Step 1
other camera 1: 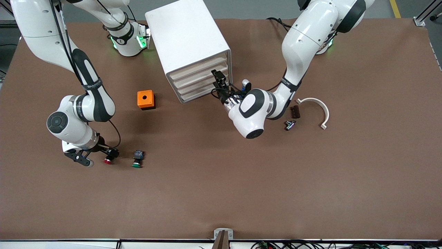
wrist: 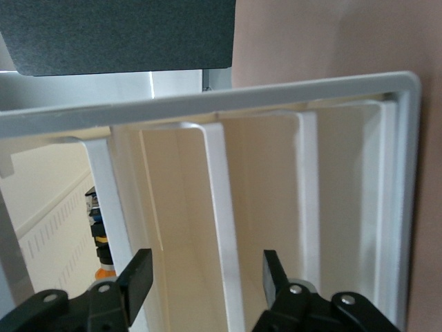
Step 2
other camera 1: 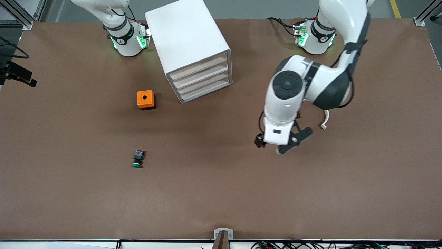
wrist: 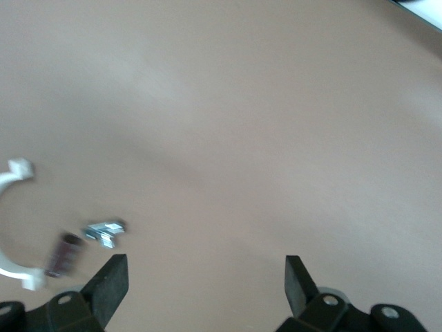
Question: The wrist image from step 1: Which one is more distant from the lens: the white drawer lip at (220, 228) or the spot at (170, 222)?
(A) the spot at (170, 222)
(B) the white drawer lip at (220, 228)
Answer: (A) the spot at (170, 222)

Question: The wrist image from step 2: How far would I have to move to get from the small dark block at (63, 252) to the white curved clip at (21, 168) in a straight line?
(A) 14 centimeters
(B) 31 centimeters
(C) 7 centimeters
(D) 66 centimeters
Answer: (A) 14 centimeters

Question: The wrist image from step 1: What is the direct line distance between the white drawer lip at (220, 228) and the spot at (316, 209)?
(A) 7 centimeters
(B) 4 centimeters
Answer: (A) 7 centimeters

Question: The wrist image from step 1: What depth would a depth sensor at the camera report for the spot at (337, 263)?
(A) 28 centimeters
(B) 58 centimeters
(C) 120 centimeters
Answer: (A) 28 centimeters

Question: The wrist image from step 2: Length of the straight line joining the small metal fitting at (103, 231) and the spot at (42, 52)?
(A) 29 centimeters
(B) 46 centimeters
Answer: (A) 29 centimeters

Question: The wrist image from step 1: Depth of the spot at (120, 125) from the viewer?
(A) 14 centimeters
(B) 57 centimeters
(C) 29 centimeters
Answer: (A) 14 centimeters

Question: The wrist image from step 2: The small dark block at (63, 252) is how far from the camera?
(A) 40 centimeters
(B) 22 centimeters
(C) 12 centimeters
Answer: (A) 40 centimeters

